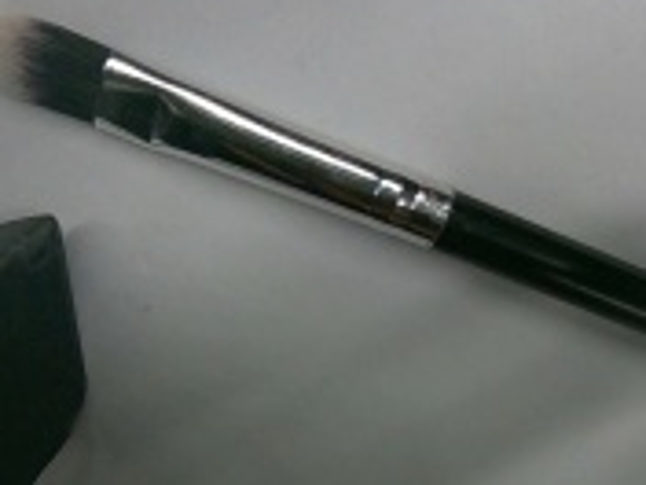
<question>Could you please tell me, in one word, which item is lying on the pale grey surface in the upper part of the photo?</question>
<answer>Brush</answer>
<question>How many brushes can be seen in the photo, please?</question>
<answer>Just one brush.</answer>
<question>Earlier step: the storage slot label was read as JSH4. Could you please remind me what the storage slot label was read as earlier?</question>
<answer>The storage slot label was read as JSH4.</answer>
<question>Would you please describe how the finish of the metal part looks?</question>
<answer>It is smooth, shiny and silver, with bright reflections and small ridges near one end.</answer>
<question>Judge whether pixel 155,398 lies more than 6 in away from the camera.</question>
<answer>No</answer>
